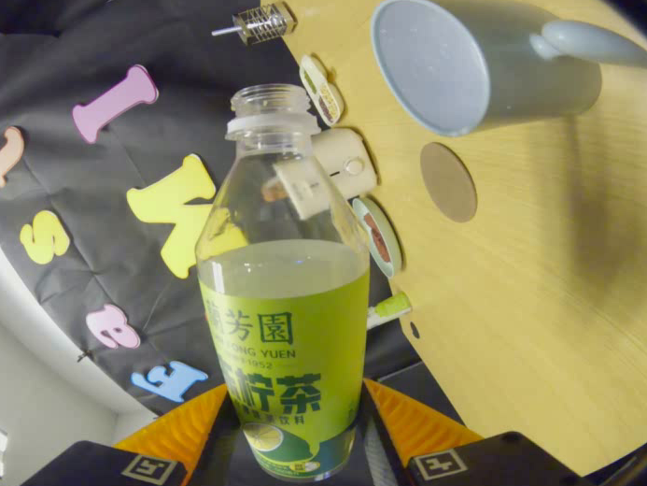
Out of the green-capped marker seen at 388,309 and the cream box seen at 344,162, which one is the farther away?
the green-capped marker
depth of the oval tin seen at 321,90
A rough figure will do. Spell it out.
twenty-one inches
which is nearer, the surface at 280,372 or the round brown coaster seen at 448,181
the surface at 280,372
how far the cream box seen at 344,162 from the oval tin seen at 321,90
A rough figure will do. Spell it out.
eight inches
